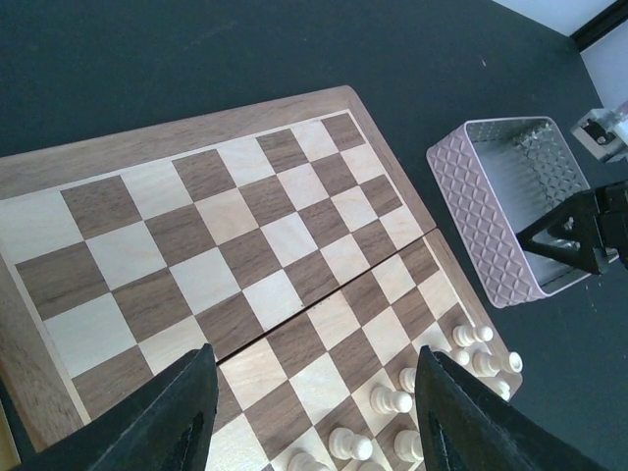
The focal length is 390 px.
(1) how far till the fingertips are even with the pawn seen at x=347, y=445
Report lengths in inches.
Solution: 2.6 inches in the pointing direction.
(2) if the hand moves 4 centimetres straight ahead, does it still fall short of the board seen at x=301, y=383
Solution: Yes
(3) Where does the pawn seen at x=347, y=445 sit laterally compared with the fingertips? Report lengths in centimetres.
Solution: Looks like 1.6 centimetres to the right.
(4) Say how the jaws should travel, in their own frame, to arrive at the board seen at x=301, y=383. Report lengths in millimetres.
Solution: You'd move 10 millimetres to the left, 101 millimetres down and 93 millimetres forward.
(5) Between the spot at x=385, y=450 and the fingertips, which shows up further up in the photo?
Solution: In the photo, the fingertips appear further up.
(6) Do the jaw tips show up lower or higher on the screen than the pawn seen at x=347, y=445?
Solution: The jaw tips are higher in the shot.
